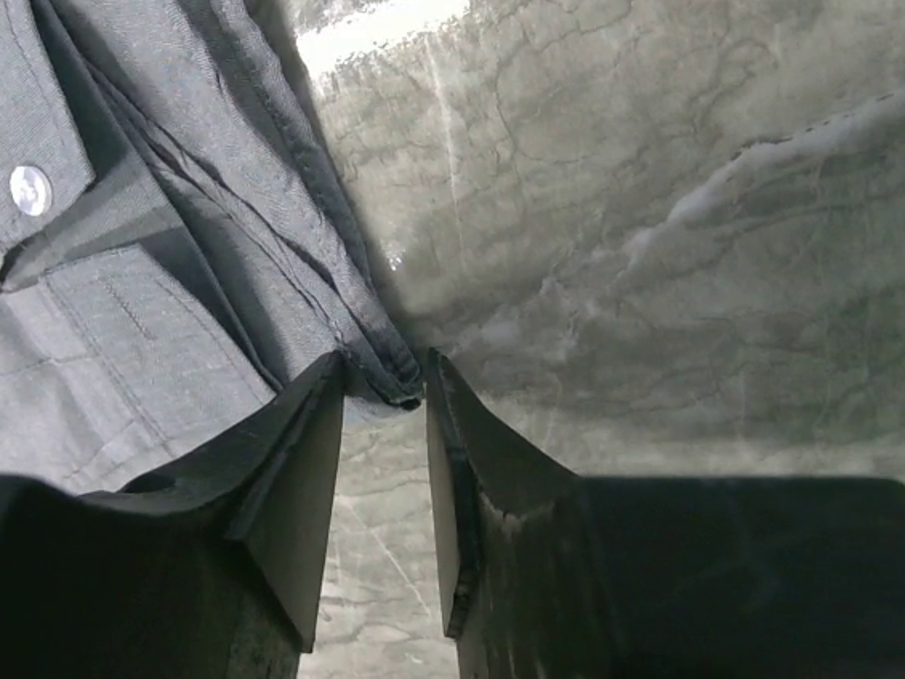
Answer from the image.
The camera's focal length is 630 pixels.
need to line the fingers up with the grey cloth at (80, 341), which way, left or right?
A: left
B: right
A
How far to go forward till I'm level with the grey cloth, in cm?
2.0 cm
